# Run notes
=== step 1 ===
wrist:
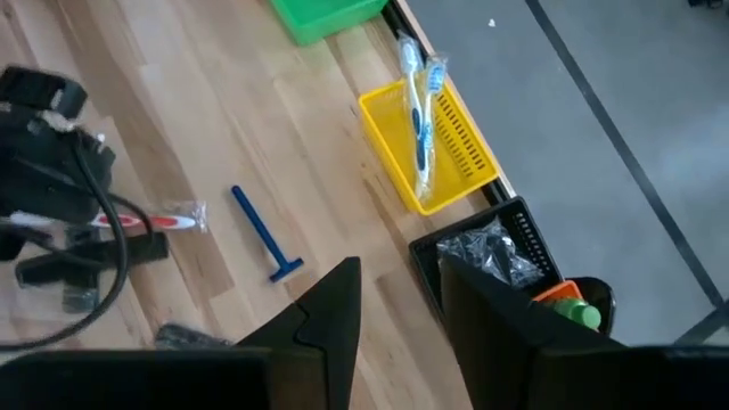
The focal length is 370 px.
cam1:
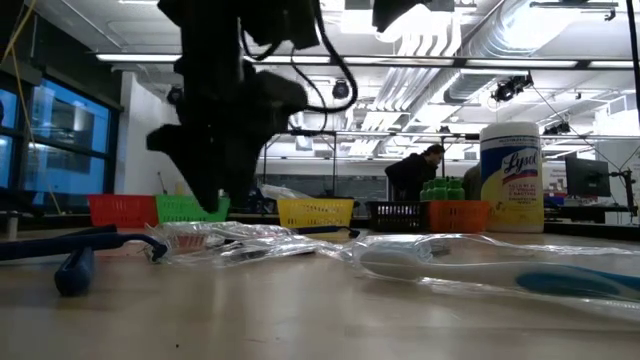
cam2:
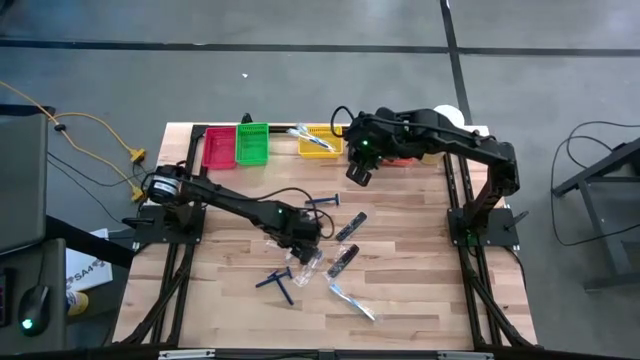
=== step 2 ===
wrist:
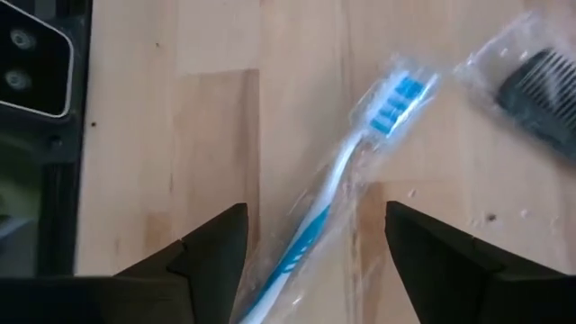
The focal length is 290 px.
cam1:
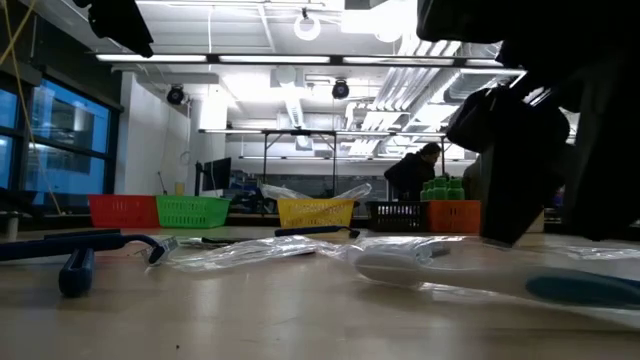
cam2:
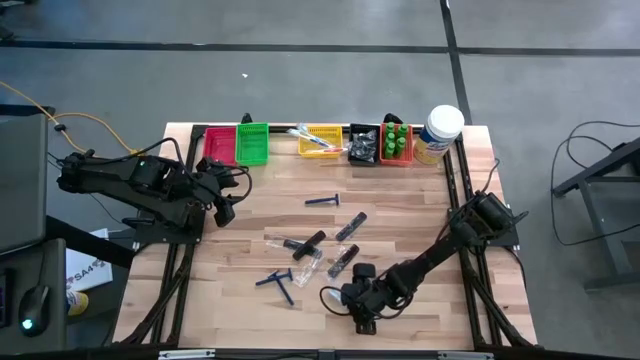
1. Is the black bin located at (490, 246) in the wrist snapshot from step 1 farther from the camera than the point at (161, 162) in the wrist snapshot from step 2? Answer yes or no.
yes
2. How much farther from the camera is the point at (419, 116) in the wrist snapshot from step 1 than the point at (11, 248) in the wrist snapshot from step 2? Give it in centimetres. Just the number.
27.5
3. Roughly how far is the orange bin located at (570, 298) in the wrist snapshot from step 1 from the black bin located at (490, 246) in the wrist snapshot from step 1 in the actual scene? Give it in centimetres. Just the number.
9.8
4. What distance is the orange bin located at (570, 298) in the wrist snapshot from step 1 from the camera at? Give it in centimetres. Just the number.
39.3
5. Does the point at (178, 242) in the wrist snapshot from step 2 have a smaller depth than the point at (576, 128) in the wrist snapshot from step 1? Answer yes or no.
yes
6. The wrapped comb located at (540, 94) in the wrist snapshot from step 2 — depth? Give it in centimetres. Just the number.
11.9
